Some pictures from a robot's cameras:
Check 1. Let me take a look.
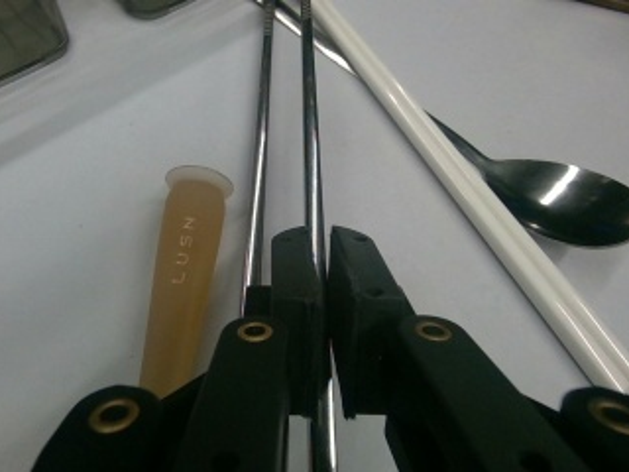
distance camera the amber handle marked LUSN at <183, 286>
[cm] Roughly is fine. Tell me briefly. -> That's 11 centimetres.
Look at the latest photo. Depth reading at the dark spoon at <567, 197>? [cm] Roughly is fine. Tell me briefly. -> Maybe 16 centimetres.
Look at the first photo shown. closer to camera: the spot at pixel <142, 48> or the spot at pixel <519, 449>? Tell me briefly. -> Closer: the spot at pixel <519, 449>
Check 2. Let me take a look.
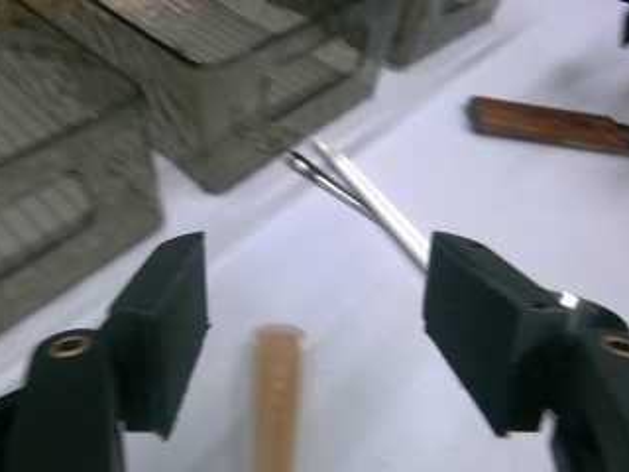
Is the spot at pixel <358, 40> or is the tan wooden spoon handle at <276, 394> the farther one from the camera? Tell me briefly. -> The spot at pixel <358, 40> is deeper.
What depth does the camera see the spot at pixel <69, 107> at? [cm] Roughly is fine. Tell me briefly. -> The spot at pixel <69, 107> sits about 25 centimetres away.
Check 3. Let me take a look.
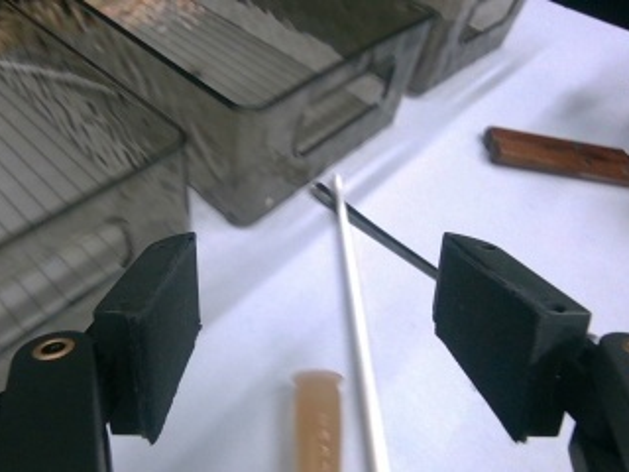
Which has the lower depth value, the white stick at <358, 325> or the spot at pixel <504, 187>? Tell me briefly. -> Looks like the white stick at <358, 325>.
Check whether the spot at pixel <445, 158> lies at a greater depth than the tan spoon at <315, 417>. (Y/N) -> Y
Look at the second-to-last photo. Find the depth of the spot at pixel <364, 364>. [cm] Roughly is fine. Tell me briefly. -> Roughly 19 centimetres.
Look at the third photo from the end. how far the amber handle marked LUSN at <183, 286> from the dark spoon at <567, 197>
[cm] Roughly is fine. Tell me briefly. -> They're about 14 centimetres apart.
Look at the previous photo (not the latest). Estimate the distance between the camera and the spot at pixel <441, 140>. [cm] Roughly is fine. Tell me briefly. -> The camera is 28 centimetres from the spot at pixel <441, 140>.
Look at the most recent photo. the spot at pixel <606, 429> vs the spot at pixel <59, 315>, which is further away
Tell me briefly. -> Farther: the spot at pixel <59, 315>
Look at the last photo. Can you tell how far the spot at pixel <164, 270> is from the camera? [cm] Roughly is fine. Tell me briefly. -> Depth: 8 centimetres.
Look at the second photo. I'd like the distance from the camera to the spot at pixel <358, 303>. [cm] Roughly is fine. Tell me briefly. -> The camera is 20 centimetres from the spot at pixel <358, 303>.
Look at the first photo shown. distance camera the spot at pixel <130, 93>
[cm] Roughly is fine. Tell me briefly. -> I'd estimate 16 centimetres.
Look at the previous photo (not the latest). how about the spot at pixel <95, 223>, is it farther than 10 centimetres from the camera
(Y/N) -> Y
